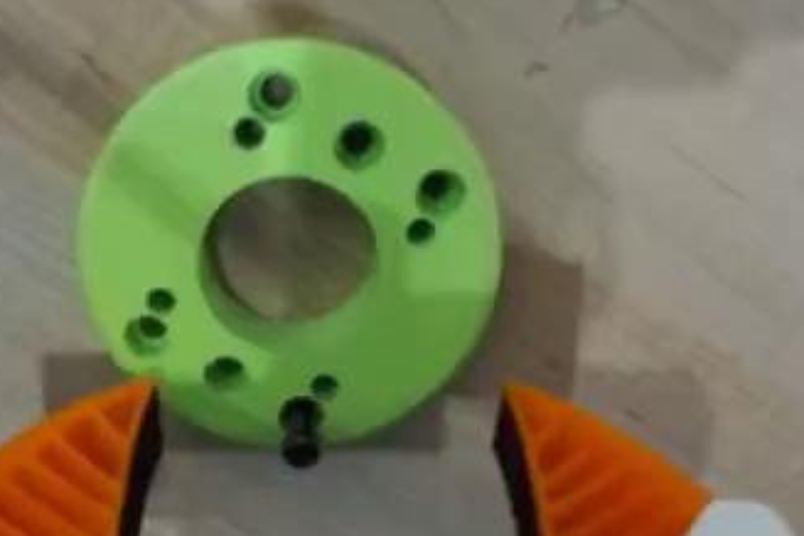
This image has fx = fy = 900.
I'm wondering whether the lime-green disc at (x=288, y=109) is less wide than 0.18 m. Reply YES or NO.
YES

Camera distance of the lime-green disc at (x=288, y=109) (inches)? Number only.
6.8

